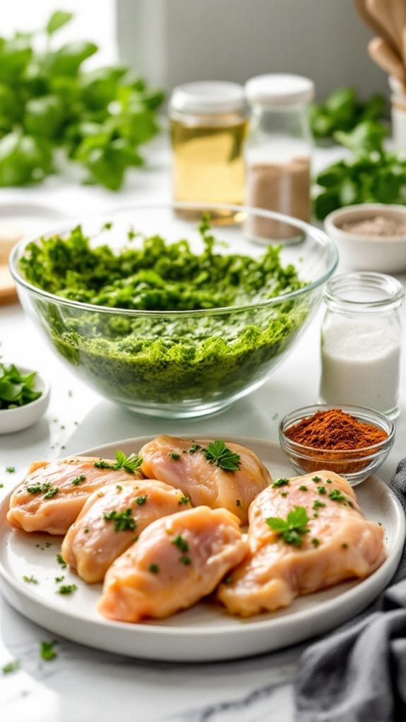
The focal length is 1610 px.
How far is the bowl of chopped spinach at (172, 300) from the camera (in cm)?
126.5
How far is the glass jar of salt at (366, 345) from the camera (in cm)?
120.8
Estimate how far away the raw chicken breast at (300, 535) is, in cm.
99.6
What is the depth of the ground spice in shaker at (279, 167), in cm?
154.8
